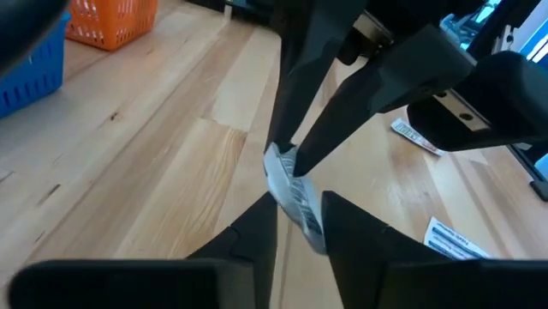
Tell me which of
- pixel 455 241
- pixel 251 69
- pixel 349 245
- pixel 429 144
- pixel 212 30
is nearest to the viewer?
pixel 349 245

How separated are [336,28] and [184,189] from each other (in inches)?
5.33

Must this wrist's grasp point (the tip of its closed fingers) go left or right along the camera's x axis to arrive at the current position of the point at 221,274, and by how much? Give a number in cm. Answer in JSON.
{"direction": "left", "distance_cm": 1.7}

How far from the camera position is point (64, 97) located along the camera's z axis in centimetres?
22.2

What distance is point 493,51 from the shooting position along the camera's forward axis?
0.44 m

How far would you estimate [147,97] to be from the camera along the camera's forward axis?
250 millimetres

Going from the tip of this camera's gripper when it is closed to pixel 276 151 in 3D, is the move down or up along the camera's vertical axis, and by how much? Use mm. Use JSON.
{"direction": "up", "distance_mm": 22}

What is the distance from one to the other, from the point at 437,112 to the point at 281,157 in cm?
10.0

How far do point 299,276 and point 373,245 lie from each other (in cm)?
11.0

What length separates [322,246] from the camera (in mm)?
102

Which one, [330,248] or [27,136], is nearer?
[330,248]

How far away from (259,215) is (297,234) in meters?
0.11

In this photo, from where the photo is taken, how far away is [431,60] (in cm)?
11.9

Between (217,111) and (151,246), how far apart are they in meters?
0.14

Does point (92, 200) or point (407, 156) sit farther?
point (407, 156)

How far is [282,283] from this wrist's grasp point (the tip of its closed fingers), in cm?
7.1

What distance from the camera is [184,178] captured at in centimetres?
19.3

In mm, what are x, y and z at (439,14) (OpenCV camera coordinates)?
(72, -63, 121)

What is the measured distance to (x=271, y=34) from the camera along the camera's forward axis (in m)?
0.46

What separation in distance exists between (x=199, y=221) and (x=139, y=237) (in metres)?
0.04

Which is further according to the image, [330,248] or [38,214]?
[38,214]

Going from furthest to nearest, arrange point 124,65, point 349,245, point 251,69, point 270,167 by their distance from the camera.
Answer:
point 251,69, point 124,65, point 270,167, point 349,245

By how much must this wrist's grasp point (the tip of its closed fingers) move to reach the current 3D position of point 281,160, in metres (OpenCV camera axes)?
(-0.008, -0.018, 0.007)

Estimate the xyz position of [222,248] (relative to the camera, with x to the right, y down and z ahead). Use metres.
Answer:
(-0.012, 0.021, 0.063)

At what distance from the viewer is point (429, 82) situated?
124 mm

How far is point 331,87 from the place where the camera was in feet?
1.19

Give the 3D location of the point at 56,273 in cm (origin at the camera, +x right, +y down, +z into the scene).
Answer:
(-2.8, 1.5, 3.5)
